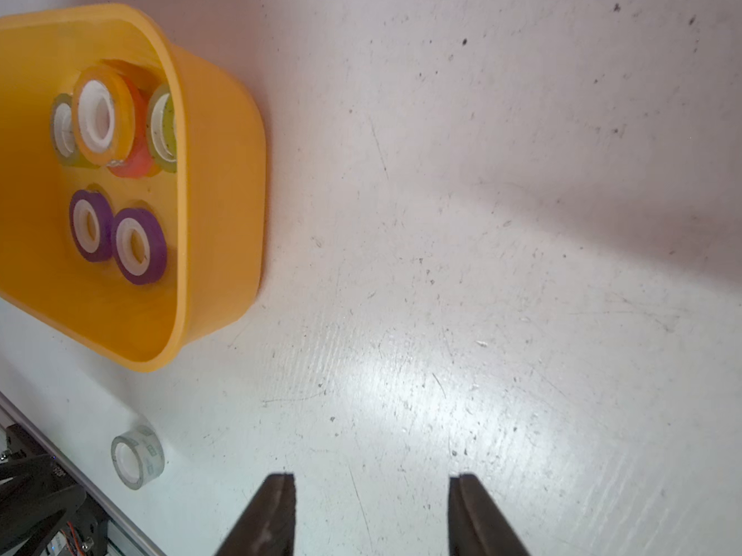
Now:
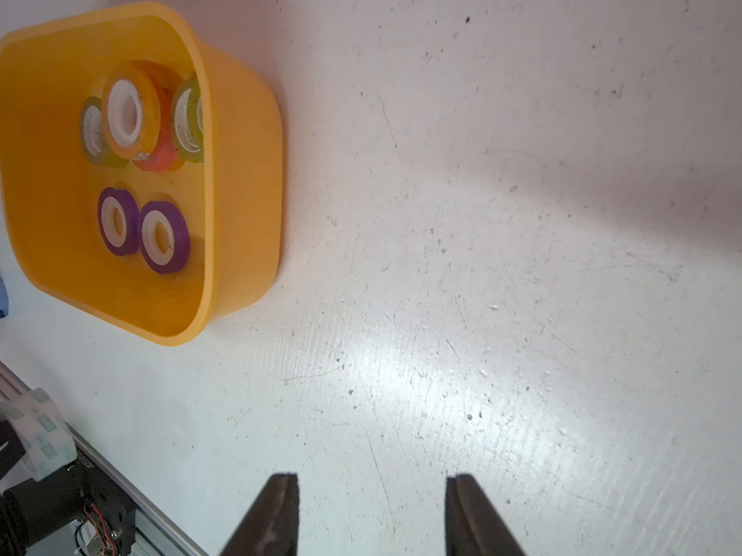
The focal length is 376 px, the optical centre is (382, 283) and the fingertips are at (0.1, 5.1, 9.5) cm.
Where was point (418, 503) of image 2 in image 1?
[399, 536]
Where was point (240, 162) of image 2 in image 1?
[217, 181]
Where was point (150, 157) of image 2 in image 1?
[124, 164]
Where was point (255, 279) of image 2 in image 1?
[234, 297]
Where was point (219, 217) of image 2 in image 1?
[193, 234]
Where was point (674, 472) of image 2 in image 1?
[661, 524]
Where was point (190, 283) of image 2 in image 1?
[167, 296]
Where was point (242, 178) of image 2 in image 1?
[219, 198]
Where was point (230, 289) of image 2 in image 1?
[206, 309]
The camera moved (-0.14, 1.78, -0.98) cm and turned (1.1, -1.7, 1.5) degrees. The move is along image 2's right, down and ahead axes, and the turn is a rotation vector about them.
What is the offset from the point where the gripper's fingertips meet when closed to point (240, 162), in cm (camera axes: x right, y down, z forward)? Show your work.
Same point in image 1: (217, 181)
Lens distortion: small
Without the rotation = (217, 181) rotated by (-1.1, 1.7, -1.5) degrees = (228, 194)
Shift in y = 194 - 162 = 32 px
Pixels from centre = 194 - 283 = -89 px
Depth = (focal length · move down - pixels from centre · move ahead) / shift = (376 · 1.78 - (-89) · (-0.98)) / 32 = (669.28 - 87.22) / 32 = 582.06 / 32 = 18.2 cm
Right of the camera ≈ -6.9 cm
Down from the camera ≈ -5.4 cm
From the fingertips = (right, down, depth) - fingertips = (-6.9, -5.4, 18.2) - (0.1, 5.1, 9.5) = (-7.0, -10.5, 8.7) cm
Would the fingertips close on that exact spot? no
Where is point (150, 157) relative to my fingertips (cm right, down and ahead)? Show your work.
Same point in image 1: (124, 164)
Lens distortion: small, but non-square pixels can throw off triangulation
Depth ≈ 26.2 cm
Right of the camera ≈ -16.1 cm
Down from the camera ≈ -8.2 cm
From the fingertips = (right, down, depth) - fingertips = (-16.1, -8.2, 26.2) - (0.1, 5.1, 9.5) = (-16.2, -13.3, 16.7) cm
Would the fingertips close on that exact spot? no
